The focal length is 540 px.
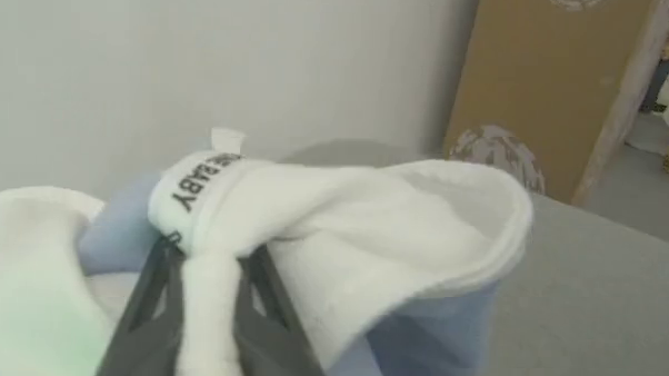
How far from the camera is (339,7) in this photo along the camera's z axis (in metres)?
0.773

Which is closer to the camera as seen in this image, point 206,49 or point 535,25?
point 206,49

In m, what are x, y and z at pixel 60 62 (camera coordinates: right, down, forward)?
(-0.247, -0.115, 0.463)

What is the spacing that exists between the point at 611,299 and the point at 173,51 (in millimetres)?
452

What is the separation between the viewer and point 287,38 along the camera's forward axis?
2.322ft

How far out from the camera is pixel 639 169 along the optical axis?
141.1 cm

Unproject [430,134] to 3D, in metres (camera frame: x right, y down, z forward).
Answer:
(0.186, -0.107, 1.153)

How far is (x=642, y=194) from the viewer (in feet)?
4.301

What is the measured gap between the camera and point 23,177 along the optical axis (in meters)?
0.467

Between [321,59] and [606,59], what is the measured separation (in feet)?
1.443

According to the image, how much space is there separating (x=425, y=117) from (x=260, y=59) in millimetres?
500

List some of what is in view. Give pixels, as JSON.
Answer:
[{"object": "white collar", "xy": [375, 225]}, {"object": "black-lettered neck tape", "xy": [191, 185]}]

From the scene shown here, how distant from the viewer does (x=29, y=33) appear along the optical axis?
1.415ft

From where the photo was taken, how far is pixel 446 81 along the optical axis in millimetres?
1125

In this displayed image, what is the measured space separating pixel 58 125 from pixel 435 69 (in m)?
0.750

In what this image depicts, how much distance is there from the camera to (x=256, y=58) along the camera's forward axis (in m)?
0.673
